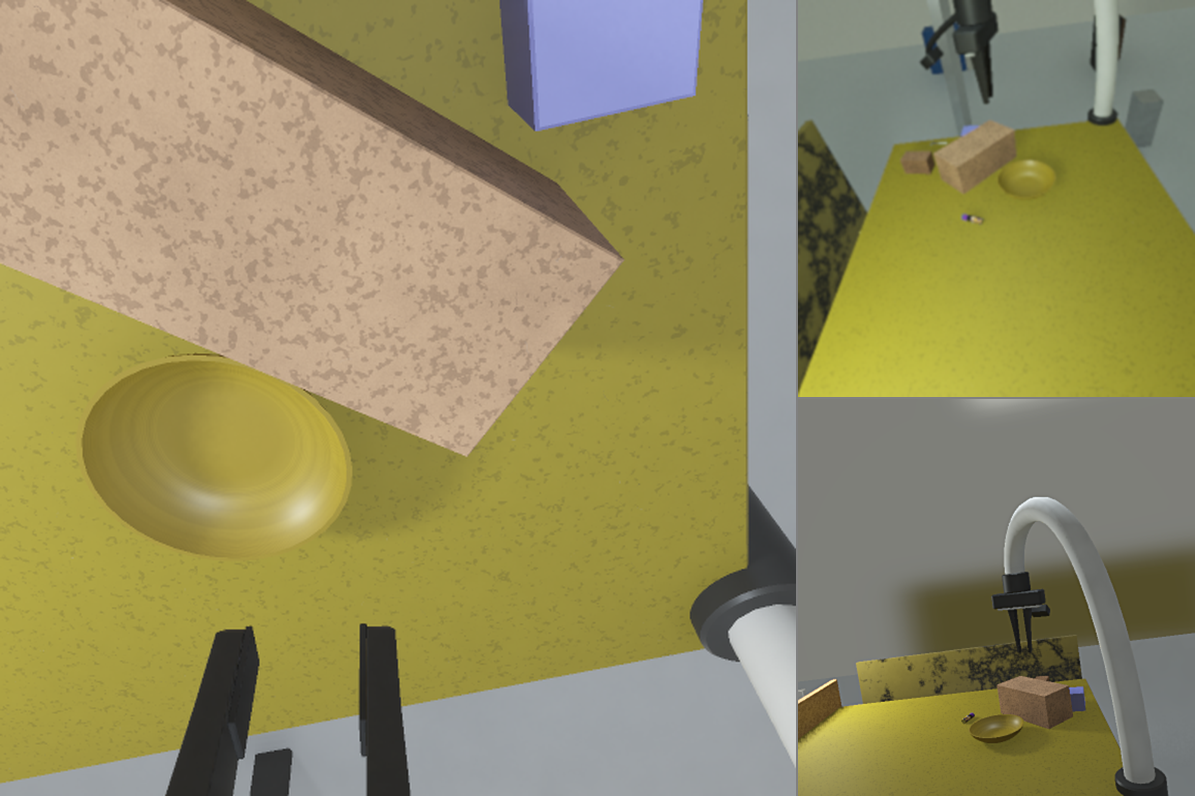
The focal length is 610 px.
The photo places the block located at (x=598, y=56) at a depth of one hundred ninety-eight millimetres.
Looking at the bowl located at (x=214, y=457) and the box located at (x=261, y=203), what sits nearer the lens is the box.
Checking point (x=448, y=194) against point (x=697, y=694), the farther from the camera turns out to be point (x=697, y=694).
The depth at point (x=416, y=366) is two hundred twenty-one millimetres.
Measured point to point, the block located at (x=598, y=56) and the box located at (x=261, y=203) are one hundred eighteen millimetres apart.
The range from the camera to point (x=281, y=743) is two thousand two hundred ninety-two millimetres.
